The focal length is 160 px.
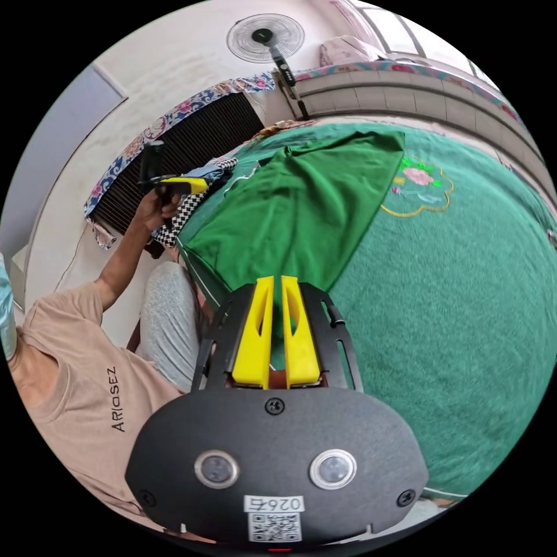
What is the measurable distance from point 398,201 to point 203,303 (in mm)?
452

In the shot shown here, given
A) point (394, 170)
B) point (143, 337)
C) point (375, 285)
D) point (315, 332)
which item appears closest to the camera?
point (315, 332)

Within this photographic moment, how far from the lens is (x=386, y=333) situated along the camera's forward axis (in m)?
0.163

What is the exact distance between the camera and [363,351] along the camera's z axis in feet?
0.542

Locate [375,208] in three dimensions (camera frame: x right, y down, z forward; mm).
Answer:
(167, -130, 239)

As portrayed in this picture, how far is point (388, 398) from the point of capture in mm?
127

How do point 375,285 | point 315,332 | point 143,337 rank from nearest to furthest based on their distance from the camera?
point 315,332 < point 375,285 < point 143,337

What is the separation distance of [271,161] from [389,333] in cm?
56.0

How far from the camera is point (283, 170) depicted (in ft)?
1.290

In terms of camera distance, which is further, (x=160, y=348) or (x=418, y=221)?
(x=160, y=348)

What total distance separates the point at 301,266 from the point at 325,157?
1.120 feet

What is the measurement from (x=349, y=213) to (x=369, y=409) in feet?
0.940

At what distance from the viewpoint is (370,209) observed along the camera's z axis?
24.2 centimetres

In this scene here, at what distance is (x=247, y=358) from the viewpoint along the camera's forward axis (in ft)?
0.219

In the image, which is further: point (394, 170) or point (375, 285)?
point (394, 170)

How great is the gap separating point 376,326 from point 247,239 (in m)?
0.269

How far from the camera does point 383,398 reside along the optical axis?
0.425 feet

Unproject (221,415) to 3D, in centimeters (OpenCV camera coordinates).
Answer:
(-1.9, 4.4, 4.1)

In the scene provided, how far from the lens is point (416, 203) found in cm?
20.9

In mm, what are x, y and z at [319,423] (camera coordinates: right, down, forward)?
(13, 45, 39)

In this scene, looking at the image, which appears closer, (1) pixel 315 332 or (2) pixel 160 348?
(1) pixel 315 332

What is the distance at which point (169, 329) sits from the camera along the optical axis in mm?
326

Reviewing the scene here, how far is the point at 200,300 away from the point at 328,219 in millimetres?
331
